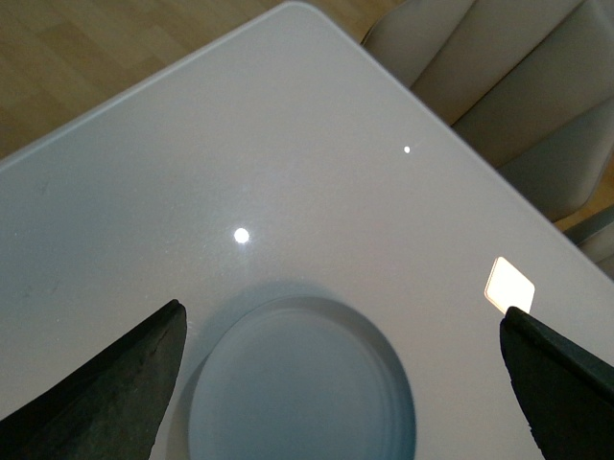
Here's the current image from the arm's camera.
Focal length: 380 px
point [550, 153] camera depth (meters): 0.66
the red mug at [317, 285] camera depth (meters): Not in this picture.
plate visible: 1.
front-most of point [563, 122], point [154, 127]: point [154, 127]
